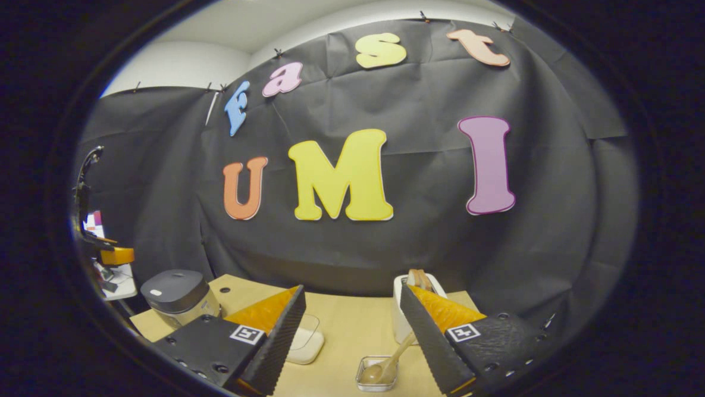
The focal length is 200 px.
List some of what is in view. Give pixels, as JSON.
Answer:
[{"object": "small clear chopstick holder", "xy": [376, 374]}]

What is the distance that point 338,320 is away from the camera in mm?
522

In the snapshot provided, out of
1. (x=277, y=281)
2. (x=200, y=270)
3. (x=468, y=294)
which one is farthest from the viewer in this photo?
(x=200, y=270)

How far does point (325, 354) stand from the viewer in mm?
348

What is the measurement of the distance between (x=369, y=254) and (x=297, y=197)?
0.350 m

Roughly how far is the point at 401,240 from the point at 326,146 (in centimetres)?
42.9

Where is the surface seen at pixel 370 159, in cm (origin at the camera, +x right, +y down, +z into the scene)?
(5.7, -13.6, 59.3)

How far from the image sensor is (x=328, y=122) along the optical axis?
2.150ft

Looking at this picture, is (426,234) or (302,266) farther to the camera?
(302,266)

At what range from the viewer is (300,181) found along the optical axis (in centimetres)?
69.4

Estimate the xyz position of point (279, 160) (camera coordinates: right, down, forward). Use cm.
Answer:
(-29.4, -18.2, 74.7)

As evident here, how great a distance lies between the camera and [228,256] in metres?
0.891

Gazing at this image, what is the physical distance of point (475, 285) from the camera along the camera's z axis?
547mm

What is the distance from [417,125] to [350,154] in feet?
0.785

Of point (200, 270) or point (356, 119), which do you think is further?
point (200, 270)

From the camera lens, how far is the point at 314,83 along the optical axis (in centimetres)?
69.6

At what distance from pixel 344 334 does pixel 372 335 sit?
0.085m

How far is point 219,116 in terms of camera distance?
0.990 m
